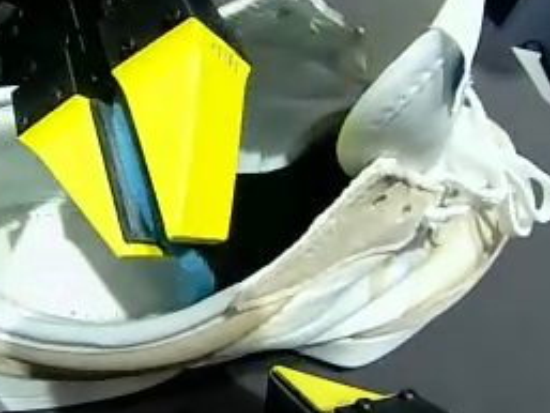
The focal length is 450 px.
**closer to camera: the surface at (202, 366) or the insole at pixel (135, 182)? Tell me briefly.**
Should be the insole at pixel (135, 182).

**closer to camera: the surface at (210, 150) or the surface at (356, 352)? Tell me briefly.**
Should be the surface at (210, 150).

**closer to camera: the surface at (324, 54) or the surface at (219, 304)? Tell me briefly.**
Should be the surface at (219, 304).

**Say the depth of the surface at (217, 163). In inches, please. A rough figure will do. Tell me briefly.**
3 inches.

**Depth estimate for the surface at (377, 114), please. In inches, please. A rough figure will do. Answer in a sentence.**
Its depth is about 3 inches.

